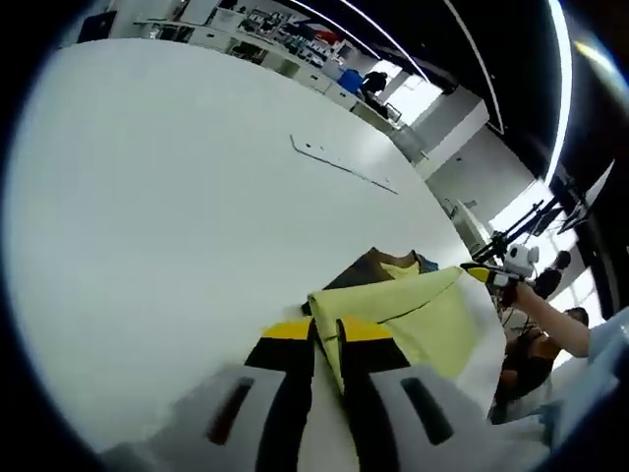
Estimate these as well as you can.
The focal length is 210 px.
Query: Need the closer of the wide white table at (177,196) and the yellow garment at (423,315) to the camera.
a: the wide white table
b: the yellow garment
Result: a
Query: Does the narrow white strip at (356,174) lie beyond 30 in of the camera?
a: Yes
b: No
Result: b
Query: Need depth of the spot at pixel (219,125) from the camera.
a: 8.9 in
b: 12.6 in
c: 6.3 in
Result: a
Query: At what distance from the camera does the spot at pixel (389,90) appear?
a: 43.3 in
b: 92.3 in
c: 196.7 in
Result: c
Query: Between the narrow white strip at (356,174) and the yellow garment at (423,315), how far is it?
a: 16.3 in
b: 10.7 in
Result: b
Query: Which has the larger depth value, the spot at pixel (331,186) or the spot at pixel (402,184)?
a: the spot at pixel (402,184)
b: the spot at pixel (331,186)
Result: a
